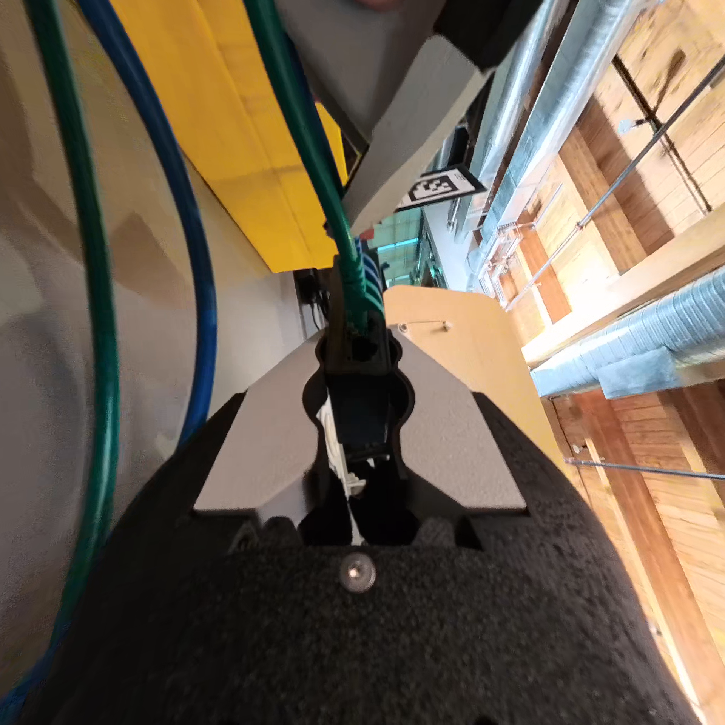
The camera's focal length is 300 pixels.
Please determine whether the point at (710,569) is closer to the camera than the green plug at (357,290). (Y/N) N
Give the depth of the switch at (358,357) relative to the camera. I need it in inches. 4.5 in
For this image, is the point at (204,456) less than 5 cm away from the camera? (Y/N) N
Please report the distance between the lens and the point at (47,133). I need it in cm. 10.4 cm
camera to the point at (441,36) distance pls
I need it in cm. 6.3 cm
